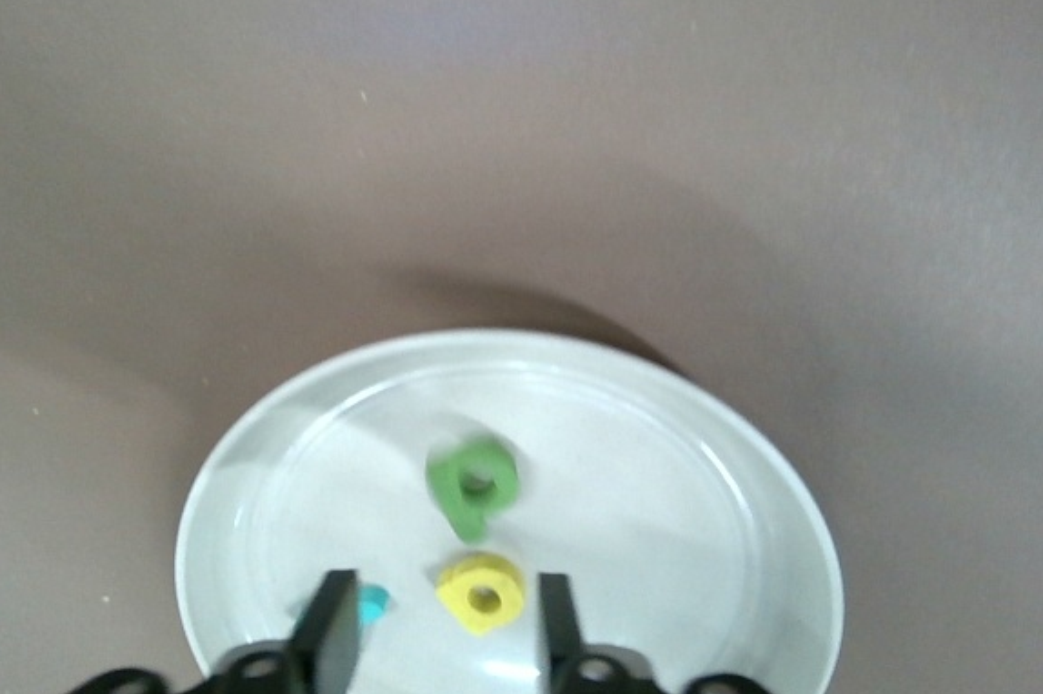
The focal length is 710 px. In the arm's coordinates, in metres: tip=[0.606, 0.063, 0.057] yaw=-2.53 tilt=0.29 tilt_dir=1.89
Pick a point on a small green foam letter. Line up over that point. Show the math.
Small green foam letter: at (471, 482)
Going straight down, the gripper lands at: (474, 491)
Gap right in the picture ~ -0.001 m
Gap up in the picture ~ 0.002 m
Picture right, in the arm's axes = (cos(yaw), sin(yaw)) = (cos(-2.53), sin(-2.53)) = (-0.819, -0.574)
Picture up, in the arm's axes = (-sin(yaw), cos(yaw)) = (0.574, -0.819)
Move = gap right * picture right + gap up * picture up = -0.001 * (-0.819, -0.574) + 0.002 * (0.574, -0.819) = (0.002, -0.001) m
New position = tip + move = (0.606, 0.063) + (0.002, -0.001) = (0.608, 0.062) m
Length of the move = sqrt(0.002**2 + (-0.001)**2) = 0.002 m
Lined up already (within 0.02 m)? 0.002 < 0.02, so yes
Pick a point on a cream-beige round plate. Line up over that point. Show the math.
Cream-beige round plate: at (713, 467)
Going straight down, the gripper lands at: (474, 491)
Gap right in the picture ~ 0.068 m
Gap up in the picture ~ 0.013 m
Picture right, in the arm's axes = (cos(yaw), sin(yaw)) = (cos(-2.53), sin(-2.53)) = (-0.819, -0.574)
Picture up, in the arm's axes = (-sin(yaw), cos(yaw)) = (0.574, -0.819)
Move = gap right * picture right + gap up * picture up = 0.068 * (-0.819, -0.574) + 0.013 * (0.574, -0.819) = (-0.048, -0.050) m
New position = tip + move = (0.606, 0.063) + (-0.048, -0.050) = (0.558, 0.013) m
Length of the move = sqrt((-0.048)**2 + (-0.050)**2) = 0.069 m
Lined up already (within 0.02 m)? 0.069 >= 0.02, so no
